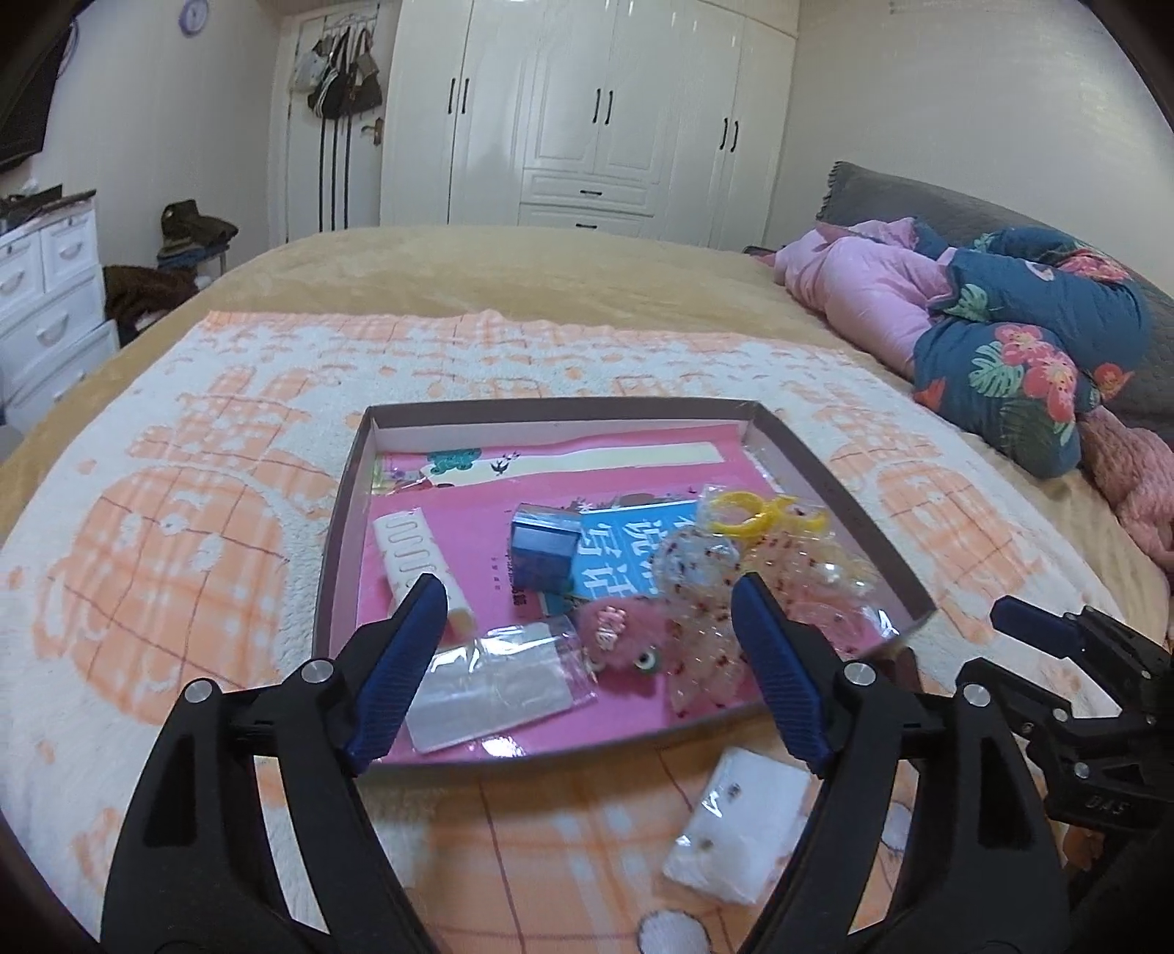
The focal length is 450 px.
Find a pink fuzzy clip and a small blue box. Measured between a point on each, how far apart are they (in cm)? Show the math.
Pink fuzzy clip: at (624, 638), depth: about 17.6 cm
Small blue box: at (539, 547), depth: about 19.3 cm
Gap in the image plane: about 5.1 cm
Depth gap = 19.3 - 17.6 = 1.7 cm
Straight-line distance = sqrt(gap in the image plane^2 + depth gap^2) = sqrt(5.1^2 + 1.7^2) = 5.4 cm
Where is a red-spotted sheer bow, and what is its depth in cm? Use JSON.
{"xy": [700, 579], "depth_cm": 19.8}
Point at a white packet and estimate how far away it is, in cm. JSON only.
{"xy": [742, 829], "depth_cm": 12.0}
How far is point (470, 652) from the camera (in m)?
0.165
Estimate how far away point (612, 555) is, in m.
0.243
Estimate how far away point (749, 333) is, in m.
0.665
